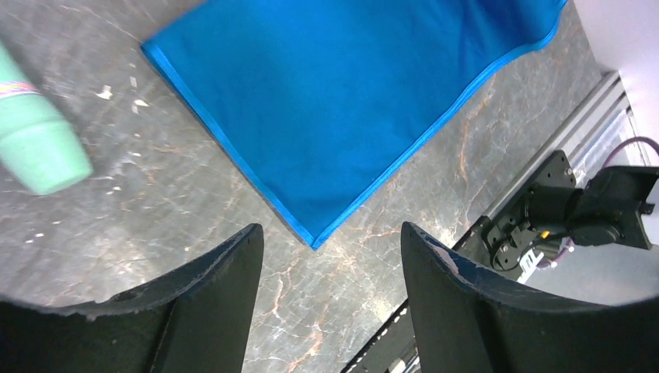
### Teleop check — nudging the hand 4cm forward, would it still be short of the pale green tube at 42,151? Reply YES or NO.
YES

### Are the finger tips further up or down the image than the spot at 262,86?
down

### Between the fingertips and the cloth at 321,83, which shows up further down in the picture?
the fingertips

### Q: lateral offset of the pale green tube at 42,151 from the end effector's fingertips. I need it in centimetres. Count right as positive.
-19

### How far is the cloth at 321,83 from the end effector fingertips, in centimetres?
23

